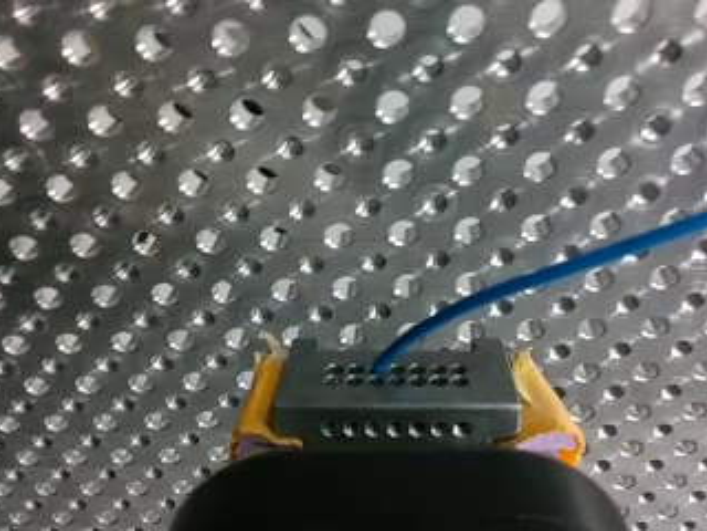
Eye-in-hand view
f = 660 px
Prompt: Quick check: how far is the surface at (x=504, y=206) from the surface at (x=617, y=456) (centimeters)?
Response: 12.2

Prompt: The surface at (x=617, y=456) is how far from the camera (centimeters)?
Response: 25.2

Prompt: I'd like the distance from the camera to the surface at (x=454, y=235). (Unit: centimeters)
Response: 20.2

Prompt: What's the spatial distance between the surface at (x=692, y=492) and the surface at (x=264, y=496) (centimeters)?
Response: 24.6

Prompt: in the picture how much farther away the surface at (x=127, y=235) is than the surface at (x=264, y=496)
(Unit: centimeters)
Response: 13.6

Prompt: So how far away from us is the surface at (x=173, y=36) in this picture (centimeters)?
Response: 17.5

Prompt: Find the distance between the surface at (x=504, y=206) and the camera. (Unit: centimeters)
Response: 19.5

